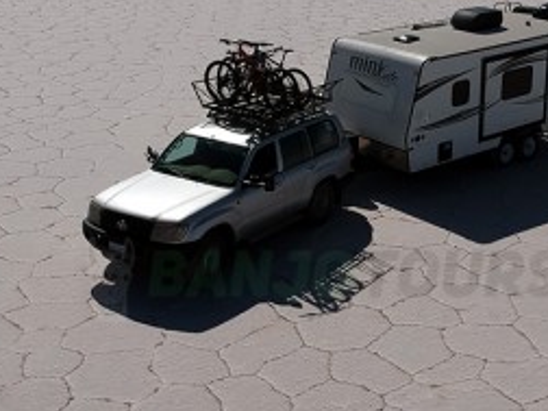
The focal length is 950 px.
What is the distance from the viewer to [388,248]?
12213 millimetres

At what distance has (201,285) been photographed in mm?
11379

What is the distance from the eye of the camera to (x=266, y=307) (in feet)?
35.5

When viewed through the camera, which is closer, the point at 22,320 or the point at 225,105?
the point at 22,320

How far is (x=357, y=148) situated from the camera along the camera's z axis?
14.0 metres

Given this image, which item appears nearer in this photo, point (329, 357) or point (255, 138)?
point (329, 357)

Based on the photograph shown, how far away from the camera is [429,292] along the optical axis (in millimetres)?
11066

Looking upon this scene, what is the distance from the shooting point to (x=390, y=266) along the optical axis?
11.7 meters

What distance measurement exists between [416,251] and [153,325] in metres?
3.58

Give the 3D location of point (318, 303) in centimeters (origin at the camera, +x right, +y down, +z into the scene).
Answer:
(51, 111, 1086)

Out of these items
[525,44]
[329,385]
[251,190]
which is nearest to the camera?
[329,385]

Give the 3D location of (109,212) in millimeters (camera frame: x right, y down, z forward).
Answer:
(-1892, 66, 11239)

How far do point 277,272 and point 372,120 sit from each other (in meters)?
3.15

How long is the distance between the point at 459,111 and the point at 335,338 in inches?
190

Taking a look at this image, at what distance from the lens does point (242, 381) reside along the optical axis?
9.46 metres

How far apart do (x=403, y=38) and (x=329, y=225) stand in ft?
9.95

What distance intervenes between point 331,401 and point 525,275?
3558mm

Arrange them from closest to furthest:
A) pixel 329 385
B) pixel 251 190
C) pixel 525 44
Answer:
pixel 329 385
pixel 251 190
pixel 525 44

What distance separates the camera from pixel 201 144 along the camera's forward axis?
12.2 metres

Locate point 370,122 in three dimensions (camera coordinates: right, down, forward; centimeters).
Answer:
(141, -120, 1366)

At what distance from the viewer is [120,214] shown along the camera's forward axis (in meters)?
11.1

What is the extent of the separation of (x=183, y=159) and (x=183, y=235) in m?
1.57
